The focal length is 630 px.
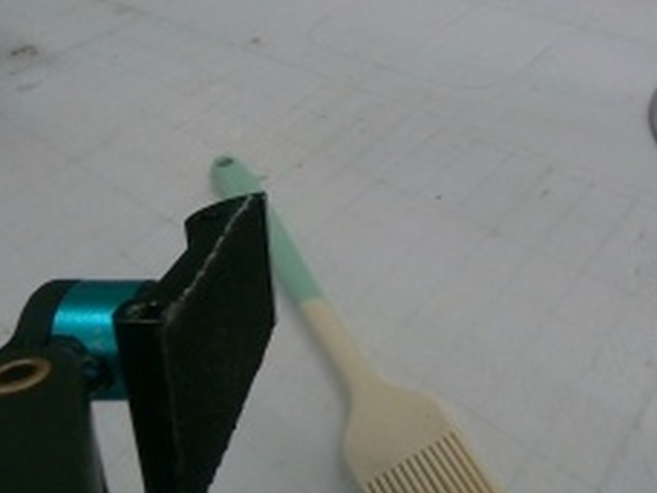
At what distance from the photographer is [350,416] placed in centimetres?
19.3

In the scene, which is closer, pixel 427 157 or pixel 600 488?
pixel 600 488

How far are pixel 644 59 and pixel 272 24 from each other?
9.15 inches

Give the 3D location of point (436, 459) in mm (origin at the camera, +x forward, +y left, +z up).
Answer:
(174, -30, -59)

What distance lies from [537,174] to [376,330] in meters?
0.104

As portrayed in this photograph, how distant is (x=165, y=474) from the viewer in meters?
0.074

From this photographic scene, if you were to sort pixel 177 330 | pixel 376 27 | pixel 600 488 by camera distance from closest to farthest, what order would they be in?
pixel 177 330 → pixel 600 488 → pixel 376 27

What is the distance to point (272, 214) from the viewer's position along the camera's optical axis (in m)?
0.270

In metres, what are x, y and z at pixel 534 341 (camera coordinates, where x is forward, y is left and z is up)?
(0.202, -0.068, -0.032)

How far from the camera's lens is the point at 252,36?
40.1 cm

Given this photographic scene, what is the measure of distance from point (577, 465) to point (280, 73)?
26.6 centimetres

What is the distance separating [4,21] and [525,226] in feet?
1.381

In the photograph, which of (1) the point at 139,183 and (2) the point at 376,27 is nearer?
(1) the point at 139,183

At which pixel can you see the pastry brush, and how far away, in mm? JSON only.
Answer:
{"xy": [399, 428], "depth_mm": 185}

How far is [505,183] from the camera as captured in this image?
0.855 ft

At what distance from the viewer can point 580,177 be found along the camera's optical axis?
0.839ft

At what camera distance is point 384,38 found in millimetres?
374

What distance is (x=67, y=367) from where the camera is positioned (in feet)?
0.226
